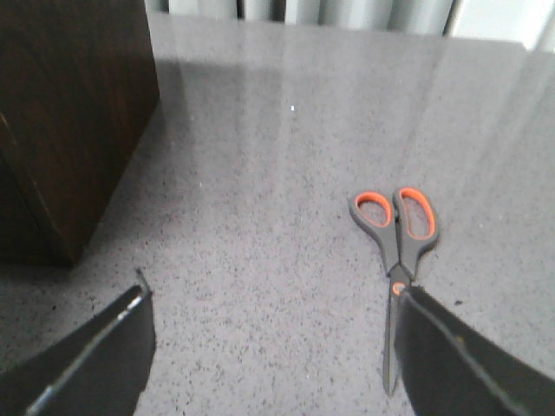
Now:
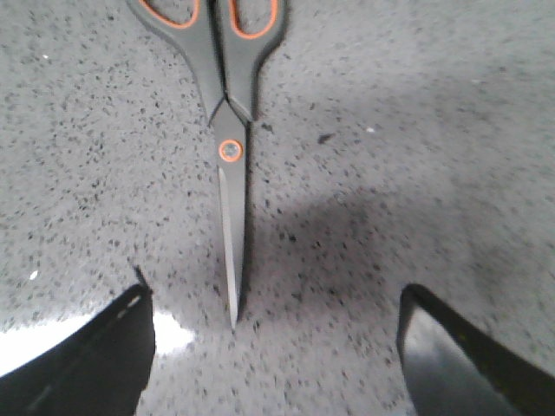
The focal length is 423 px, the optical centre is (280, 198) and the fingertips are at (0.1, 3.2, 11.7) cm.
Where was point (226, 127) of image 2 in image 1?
[399, 276]
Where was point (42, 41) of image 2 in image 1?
[302, 218]
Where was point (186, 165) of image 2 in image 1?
[368, 294]
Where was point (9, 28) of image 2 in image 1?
[287, 209]
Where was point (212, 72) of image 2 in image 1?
[393, 248]
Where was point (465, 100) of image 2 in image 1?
out of view
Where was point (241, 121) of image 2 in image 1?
[407, 276]
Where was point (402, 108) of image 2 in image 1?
[512, 300]
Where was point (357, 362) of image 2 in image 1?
out of view
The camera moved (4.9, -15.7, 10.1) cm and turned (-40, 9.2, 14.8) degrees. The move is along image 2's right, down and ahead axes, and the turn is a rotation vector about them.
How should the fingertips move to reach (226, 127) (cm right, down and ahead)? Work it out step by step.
Match in image 1: (399, 276)
Lens distortion: small
Corrected for the turn = (399, 276) rotated by (40, -9.2, -14.8) degrees = (314, -66)
Disparity in y = -66 - 127 = -193 px
Pixels from centre = -66 - 198 = -264 px
Depth = (focal length × move down - pixels from centre × move ahead) / disparity = (423 × (-15.7) - (-264) × 10.1) / (-193) = (-6641.1 - (-2666.4)) / (-193) = -3974.7 / (-193) = 20.6 cm
Right of the camera = (x - centre x) × depth / focal length = (226 - 280) × 20.6 / 423 = -2.6 cm
Down from the camera = (y - centre y) × depth / focal length = (127 - 198) × 20.6 / 423 = -3.5 cm
Offset = (right, down, depth) - fingertips = (-2.6, -3.5, 20.6) - (0.1, 3.2, 11.7) = (-2.7, -6.7, 8.9) cm
Would the fingertips close on that exact spot? no
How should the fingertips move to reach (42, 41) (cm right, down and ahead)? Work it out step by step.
Match in image 1: (302, 218)
Lens distortion: small
Corrected for the turn = (302, 218) rotated by (40, -9.2, -14.8) degrees = (187, -120)
Disparity in y = -120 - 41 = -161 px
Pixels from centre = -120 - 198 = -318 px
Depth = (focal length × move down - pixels from centre × move ahead) / disparity = (423 × (-15.7) - (-318) × 10.1) / (-161) = (-6641.1 - (-3211.8)) / (-161) = -3429.3 / (-161) = 21.3 cm
Right of the camera ≈ -11.8 cm
Down from the camera ≈ -7.9 cm
Offset = (right, down, depth) - fingertips = (-11.8, -7.9, 21.3) - (0.1, 3.2, 11.7) = (-11.9, -11.1, 9.6) cm
Would the fingertips close on that exact spot? no
